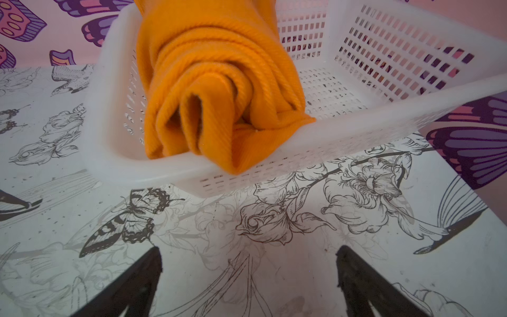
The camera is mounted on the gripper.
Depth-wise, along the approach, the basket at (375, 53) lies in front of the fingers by 0.24 m.
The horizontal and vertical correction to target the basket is 0.19 m right and 0.10 m up.
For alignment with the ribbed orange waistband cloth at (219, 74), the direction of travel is left.
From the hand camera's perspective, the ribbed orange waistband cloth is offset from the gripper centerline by 0.08 m up.
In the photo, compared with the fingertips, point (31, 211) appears higher.
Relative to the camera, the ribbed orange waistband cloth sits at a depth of 0.07 m.
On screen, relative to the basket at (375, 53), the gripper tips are lower.
